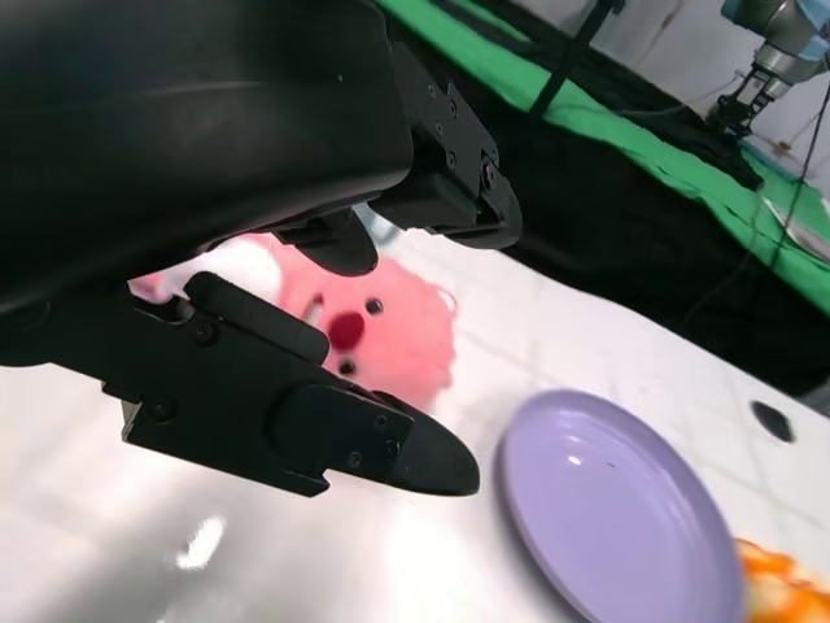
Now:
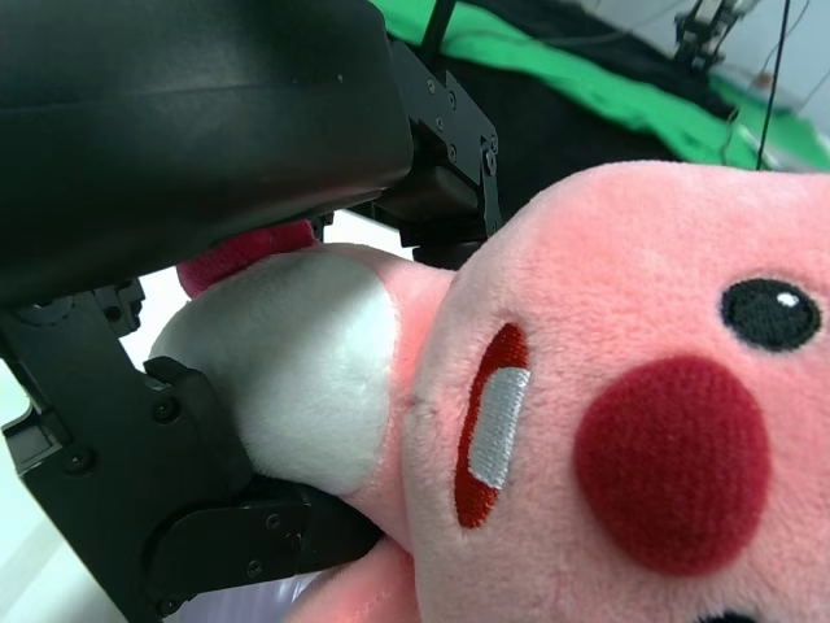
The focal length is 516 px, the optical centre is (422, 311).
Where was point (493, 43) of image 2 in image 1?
[583, 115]
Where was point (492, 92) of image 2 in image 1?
[579, 155]
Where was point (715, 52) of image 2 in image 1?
[746, 127]
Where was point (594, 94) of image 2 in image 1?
[658, 165]
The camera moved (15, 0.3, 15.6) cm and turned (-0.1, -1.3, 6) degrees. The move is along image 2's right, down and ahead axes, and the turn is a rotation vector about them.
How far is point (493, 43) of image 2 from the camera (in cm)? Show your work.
Same point in image 1: (583, 115)
Lens distortion: small
Corrected for the turn = (583, 115) rotated by (0.1, 1.3, -6) degrees = (574, 96)
Parallax in x = 574 − 493 = 81 px
Pixels from centre = 574 − 422 = 152 px
Depth = (focal length × move right − pixels from centre × move ahead) ÷ parallax = (516 × 15 − 152 × 15.6) ÷ 81 = (7740 − 2371.2) ÷ 81 = 5368.8 ÷ 81 = 66.3 cm
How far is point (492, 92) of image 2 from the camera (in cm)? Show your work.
Same point in image 1: (579, 155)
Lens distortion: small
Corrected for the turn = (579, 155) rotated by (0.1, 1.3, -6) degrees = (575, 137)
Parallax in x = 575 − 492 = 83 px
Pixels from centre = 575 − 422 = 153 px
Depth = (focal length × move right − pixels from centre × move ahead) ÷ parallax = (516 × 15 − 153 × 15.6) ÷ 83 = (7740 − 2386.8) ÷ 83 = 5353.2 ÷ 83 = 64.5 cm
